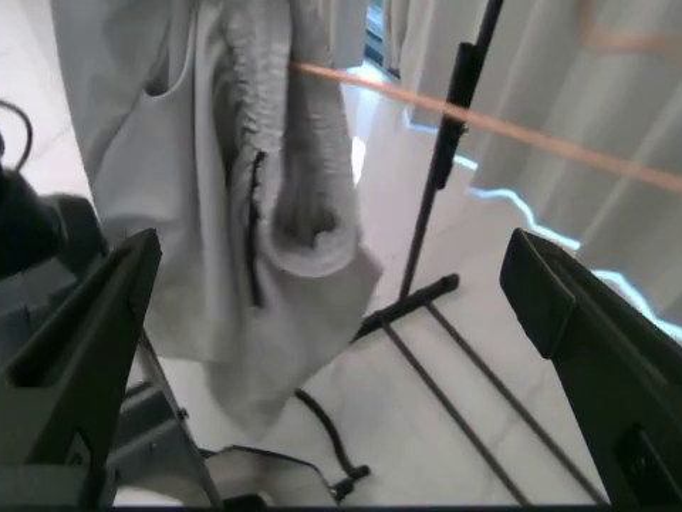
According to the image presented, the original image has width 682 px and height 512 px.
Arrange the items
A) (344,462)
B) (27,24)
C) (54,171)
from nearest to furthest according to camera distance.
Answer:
(344,462) < (54,171) < (27,24)

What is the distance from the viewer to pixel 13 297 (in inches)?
15.45

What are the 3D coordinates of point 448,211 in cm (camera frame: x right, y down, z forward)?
(34.7, -14.7, 155.1)

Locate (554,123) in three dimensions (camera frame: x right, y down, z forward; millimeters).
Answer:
(601, -377, 1355)

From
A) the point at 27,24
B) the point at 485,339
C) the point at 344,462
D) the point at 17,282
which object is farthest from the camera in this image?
the point at 27,24

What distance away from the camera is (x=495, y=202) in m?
1.587

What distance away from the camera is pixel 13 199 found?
0.380 m

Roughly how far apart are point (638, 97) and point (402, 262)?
0.701 meters

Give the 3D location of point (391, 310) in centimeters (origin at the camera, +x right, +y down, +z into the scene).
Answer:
(13.2, 14.7, 125.6)

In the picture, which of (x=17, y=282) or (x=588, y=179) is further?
(x=588, y=179)

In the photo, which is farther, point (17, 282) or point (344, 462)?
point (344, 462)

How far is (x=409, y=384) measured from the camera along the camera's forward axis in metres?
1.160

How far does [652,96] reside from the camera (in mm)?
1112

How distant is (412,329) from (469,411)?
0.248 m

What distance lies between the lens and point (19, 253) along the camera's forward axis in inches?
15.49

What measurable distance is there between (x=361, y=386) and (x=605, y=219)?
80.6 cm

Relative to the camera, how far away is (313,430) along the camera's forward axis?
107.2 cm

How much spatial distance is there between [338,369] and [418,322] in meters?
0.261

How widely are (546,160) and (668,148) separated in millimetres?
343

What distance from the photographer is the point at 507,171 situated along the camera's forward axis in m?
1.547

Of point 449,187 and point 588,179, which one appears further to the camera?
point 449,187

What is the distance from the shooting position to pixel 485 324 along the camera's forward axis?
1286mm

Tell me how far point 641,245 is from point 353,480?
96.5cm
